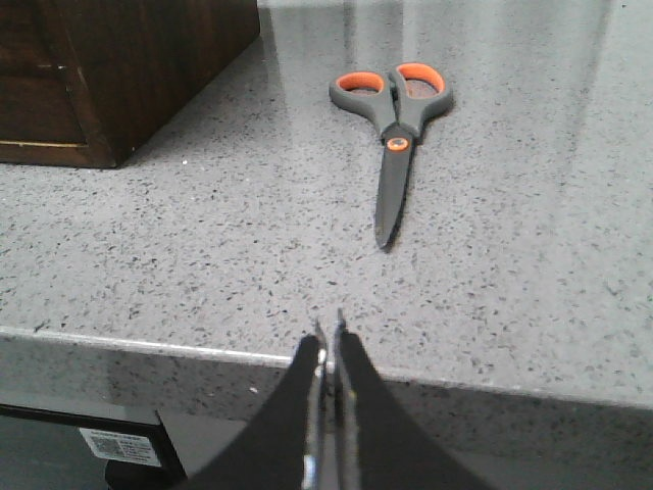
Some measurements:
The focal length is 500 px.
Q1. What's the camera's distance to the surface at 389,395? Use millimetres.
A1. Approx. 86mm

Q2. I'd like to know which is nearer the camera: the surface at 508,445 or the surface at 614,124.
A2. The surface at 508,445

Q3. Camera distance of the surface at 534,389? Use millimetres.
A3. Approx. 156mm

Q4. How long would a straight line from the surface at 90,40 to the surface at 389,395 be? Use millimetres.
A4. Approx. 247mm

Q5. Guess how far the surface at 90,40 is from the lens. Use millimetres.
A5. Approx. 254mm

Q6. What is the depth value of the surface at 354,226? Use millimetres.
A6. Approx. 229mm

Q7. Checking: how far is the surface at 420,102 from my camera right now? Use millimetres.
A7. Approx. 305mm

